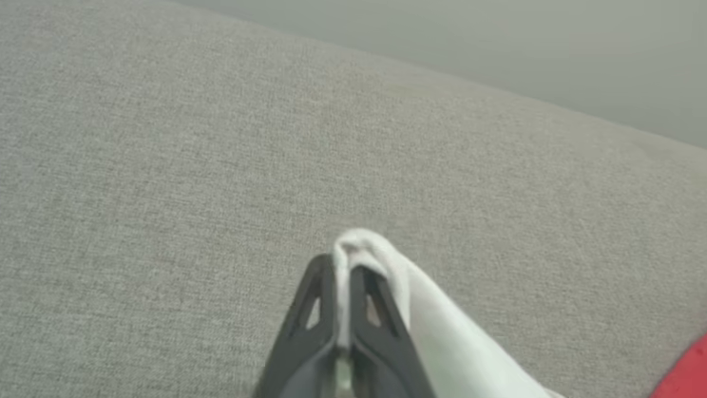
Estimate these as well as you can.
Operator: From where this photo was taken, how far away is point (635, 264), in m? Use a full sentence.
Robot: Point (635, 264) appears at a camera distance of 0.289 m.
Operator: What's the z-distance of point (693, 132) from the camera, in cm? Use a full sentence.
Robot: Point (693, 132) has a depth from the camera of 74.2 cm.
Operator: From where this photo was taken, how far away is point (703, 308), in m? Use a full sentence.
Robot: From the lens, point (703, 308) is about 0.282 m away.
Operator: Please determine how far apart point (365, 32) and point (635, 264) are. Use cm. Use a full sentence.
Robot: The actual distance between point (365, 32) and point (635, 264) is close to 46.0 cm.
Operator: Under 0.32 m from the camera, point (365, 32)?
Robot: nope
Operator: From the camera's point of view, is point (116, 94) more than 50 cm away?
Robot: nope
